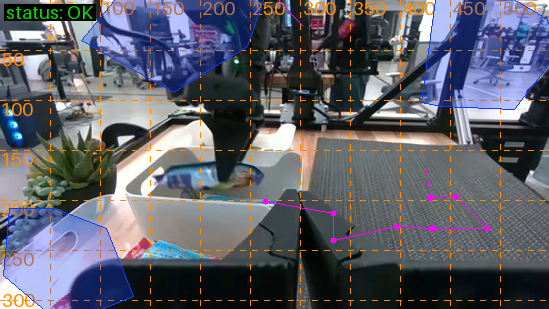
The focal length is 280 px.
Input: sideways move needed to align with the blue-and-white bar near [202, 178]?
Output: 97 millimetres left
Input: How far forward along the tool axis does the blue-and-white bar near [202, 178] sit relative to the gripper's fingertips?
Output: 197 millimetres
